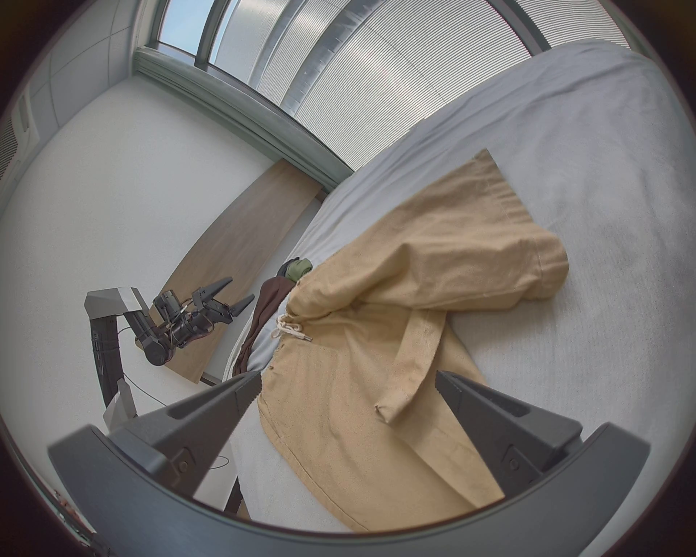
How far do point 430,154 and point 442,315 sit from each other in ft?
1.379

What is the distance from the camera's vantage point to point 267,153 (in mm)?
1219

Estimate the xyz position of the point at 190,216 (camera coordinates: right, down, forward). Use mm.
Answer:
(-919, -360, 868)

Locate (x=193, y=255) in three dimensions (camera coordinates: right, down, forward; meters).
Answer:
(-0.815, -0.123, 0.823)

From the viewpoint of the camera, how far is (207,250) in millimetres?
868

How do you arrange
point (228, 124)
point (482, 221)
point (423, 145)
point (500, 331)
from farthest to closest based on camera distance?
1. point (228, 124)
2. point (423, 145)
3. point (482, 221)
4. point (500, 331)

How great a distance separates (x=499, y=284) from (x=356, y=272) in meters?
0.141

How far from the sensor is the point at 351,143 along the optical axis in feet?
3.595

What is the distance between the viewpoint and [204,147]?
955mm

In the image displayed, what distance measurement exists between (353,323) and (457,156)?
13.57 inches

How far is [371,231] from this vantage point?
0.240 meters

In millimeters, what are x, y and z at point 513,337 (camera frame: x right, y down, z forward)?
(112, 40, 98)

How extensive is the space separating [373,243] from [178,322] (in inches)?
17.31

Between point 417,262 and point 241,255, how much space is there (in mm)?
1054

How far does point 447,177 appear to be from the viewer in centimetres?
21.0

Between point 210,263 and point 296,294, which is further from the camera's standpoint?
point 210,263

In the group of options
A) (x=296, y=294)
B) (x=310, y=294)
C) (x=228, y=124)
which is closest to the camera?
(x=310, y=294)

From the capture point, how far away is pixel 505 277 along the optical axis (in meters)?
0.096

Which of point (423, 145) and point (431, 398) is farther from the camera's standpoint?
point (423, 145)

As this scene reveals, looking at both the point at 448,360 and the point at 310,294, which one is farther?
the point at 310,294

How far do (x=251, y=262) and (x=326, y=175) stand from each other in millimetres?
813

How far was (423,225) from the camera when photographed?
191 mm

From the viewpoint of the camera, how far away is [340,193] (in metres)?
1.031
